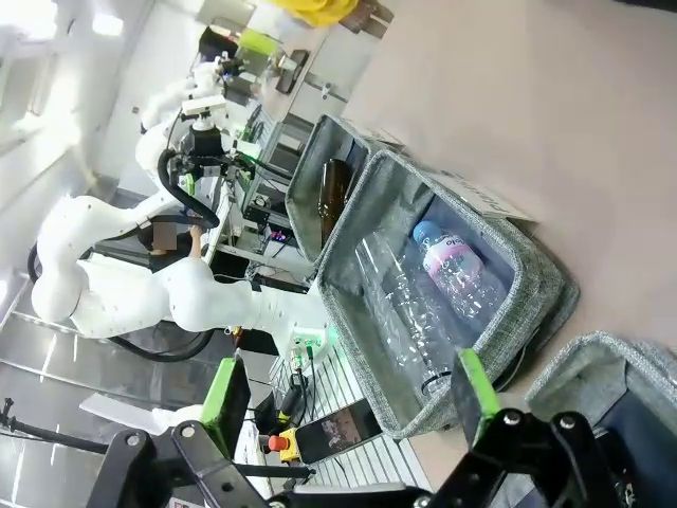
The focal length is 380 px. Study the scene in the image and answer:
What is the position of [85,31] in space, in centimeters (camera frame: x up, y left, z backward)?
(209.2, 231.2, -247.4)

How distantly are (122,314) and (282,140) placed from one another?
5.548ft

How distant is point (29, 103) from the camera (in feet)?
6.71

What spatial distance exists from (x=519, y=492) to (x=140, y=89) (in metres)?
5.88

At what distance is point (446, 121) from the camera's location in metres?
0.54

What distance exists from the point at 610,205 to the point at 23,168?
3627mm

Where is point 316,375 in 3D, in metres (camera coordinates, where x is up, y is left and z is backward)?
(-0.280, 0.057, -0.919)

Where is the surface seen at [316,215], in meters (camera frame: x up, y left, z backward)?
(0.099, 0.049, -0.814)

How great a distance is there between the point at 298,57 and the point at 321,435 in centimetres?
206.6

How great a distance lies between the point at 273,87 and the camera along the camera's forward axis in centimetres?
235.9

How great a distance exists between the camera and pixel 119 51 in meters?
3.71

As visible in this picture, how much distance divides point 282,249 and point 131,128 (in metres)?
3.98

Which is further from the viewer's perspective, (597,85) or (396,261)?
(396,261)

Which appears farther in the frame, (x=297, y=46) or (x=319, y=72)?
(x=297, y=46)

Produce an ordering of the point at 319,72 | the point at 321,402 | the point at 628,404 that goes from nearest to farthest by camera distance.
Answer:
the point at 628,404 → the point at 321,402 → the point at 319,72

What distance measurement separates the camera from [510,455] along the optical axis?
0.305ft

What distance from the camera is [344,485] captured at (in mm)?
718

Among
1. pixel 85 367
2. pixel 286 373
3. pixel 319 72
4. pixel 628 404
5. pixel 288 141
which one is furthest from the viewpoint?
pixel 85 367

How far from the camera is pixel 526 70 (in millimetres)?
411

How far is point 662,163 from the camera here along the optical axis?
0.24m

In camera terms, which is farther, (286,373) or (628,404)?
(286,373)

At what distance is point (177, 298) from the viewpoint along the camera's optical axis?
0.77 m

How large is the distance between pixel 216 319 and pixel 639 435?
2.602ft
